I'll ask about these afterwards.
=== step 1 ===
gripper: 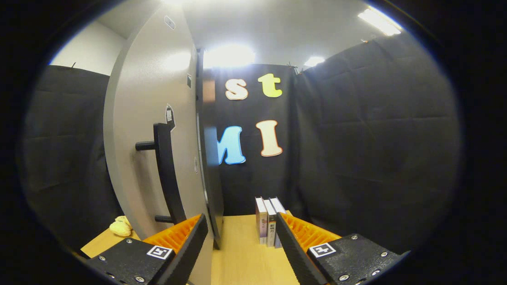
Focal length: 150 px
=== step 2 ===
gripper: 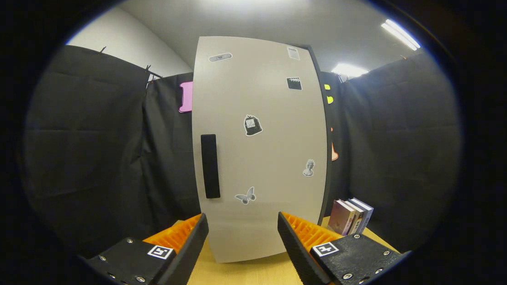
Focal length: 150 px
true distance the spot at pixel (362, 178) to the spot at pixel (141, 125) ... 167.6 cm
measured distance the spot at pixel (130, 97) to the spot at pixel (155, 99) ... 23.7 cm
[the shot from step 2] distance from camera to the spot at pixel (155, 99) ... 99.9 cm
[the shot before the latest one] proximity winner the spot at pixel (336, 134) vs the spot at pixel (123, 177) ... the spot at pixel (123, 177)
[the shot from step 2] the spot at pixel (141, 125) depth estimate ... 89.9 cm
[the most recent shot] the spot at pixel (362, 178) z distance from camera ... 83.0 cm
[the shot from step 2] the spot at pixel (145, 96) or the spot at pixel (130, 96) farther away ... the spot at pixel (145, 96)
